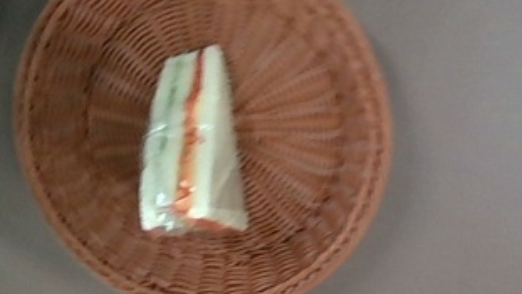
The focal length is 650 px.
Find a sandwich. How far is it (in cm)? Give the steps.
Location: (195, 145)
Edge pixels: (143, 140), (235, 136)
Size in pixels = sqrt((235 - 143)^2 + (140 - 136)^2) = 92 px
Actual size ≈ 6.8 cm
Distance from the camera = focal length * actual size / size in pixels = 650 * 6.8 / 92 = 48.0 cm
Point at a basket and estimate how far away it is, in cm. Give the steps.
Location: (319, 46)
Edge pixels: (15, 125), (391, 125)
Size in pixels = 391 - 15 = 376 px
Actual size ≈ 29.3 cm
Distance from the camera = focal length * actual size / size in pixels = 650 * 29.3 / 376 = 50.7 cm
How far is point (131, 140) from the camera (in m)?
0.55
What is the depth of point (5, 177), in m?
0.58
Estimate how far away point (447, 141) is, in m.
0.54
